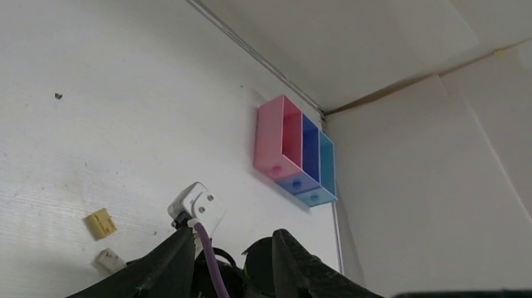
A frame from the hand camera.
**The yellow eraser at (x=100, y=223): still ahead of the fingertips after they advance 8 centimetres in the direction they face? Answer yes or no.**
Yes

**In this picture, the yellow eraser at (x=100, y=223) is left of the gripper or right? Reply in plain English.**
The yellow eraser at (x=100, y=223)? left.

